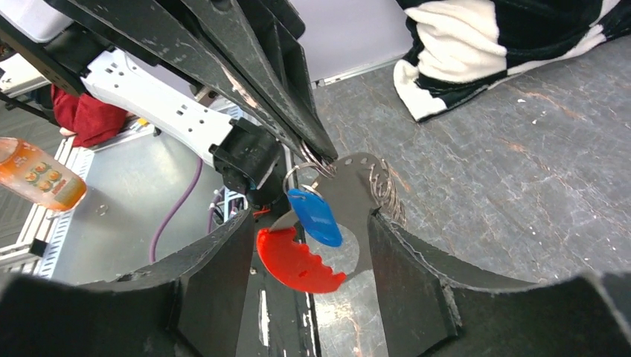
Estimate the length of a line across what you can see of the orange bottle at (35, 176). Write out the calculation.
Actual size ≈ 8.8 cm
Opposite edges: (24, 198), (48, 155)
Size in pixels = √((48 - 24)² + (198 - 155)²) = 49 px
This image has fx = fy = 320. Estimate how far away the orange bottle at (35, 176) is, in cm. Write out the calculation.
Depth = focal length · actual size / size in pixels = 320 · 8.8 / 49 = 57.5 cm
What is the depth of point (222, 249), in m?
0.096
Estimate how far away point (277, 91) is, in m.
0.137
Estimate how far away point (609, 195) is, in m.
0.396
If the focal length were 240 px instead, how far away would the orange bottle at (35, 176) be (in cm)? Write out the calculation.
Depth = focal length · actual size / size in pixels = 240 · 8.8 / 49 = 43.1 cm
